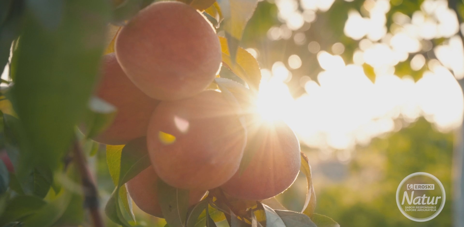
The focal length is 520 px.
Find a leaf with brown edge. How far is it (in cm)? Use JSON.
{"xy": [310, 188], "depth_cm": 44.8}
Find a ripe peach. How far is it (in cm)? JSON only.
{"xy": [196, 141], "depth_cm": 35.4}
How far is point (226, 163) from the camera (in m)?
0.359
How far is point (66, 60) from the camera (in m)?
0.240
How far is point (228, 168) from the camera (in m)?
0.363
